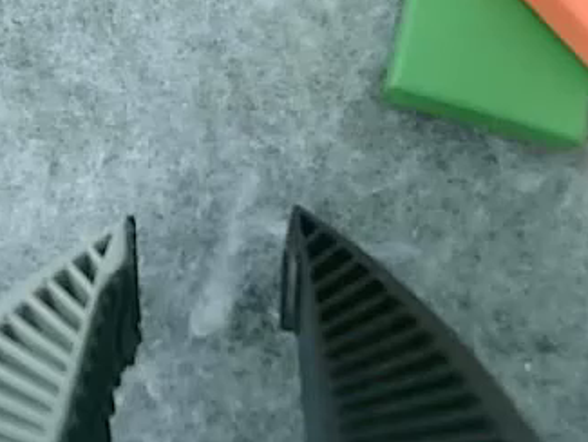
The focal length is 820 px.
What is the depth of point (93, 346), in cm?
10.3
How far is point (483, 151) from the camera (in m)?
0.153
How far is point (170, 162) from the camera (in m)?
0.153
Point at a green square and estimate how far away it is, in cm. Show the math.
Location: (478, 58)
Edge pixels: (402, 11), (573, 55)
Span in the image = sqrt((573 - 402)**2 + (55 - 11)**2) = 177 px
True span ~ 3.1 cm
Distance from the camera = focal length * true span / span in the image = 820 * 3.1 / 177 = 14.4 cm
